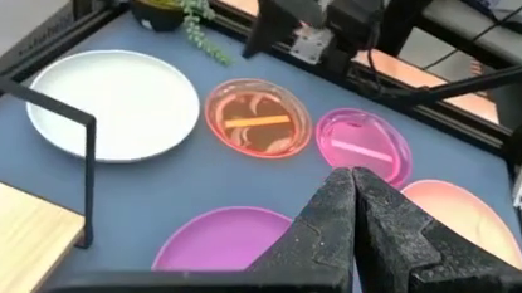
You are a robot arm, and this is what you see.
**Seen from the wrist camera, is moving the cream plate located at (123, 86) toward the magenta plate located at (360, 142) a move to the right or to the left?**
right

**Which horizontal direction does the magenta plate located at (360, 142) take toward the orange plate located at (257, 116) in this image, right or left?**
left

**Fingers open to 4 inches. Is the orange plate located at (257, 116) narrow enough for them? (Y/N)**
N

